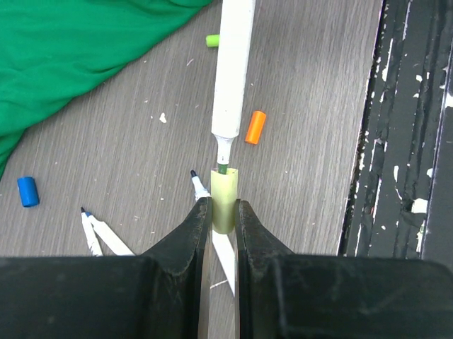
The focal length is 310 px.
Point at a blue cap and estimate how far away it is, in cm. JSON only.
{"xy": [27, 190], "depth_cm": 32.2}
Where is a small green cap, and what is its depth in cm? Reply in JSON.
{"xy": [211, 38], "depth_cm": 30.1}
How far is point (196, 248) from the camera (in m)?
0.086
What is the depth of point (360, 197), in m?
0.270
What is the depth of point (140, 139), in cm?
31.7
